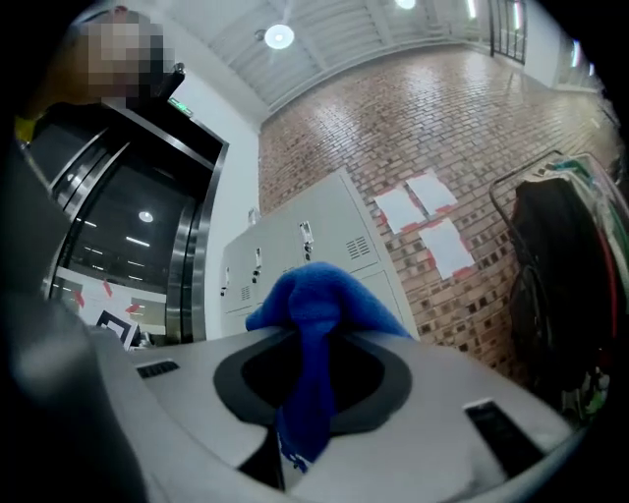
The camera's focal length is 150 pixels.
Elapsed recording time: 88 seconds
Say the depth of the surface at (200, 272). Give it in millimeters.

721 mm

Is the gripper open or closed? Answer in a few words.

Closed, pinching some fabric

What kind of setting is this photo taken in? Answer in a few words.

Indoors, by lockers and a brick wall

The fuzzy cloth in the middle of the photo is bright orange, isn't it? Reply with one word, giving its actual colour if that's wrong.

Blue

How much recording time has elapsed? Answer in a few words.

88 seconds

